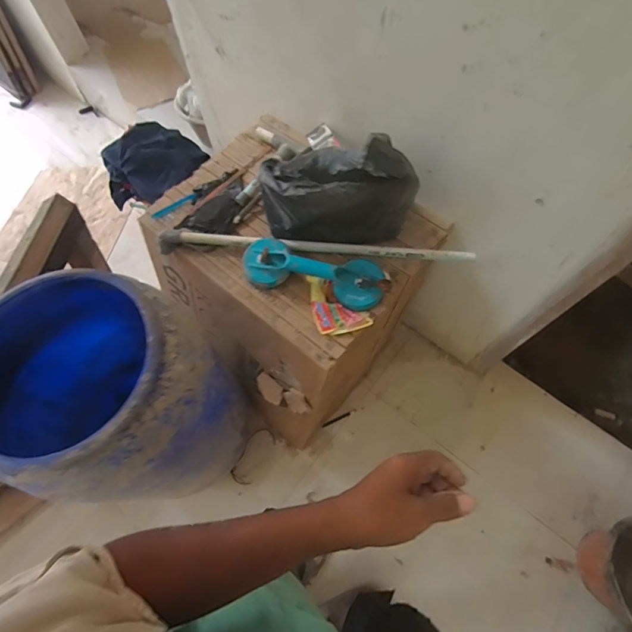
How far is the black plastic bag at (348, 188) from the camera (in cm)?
78.3
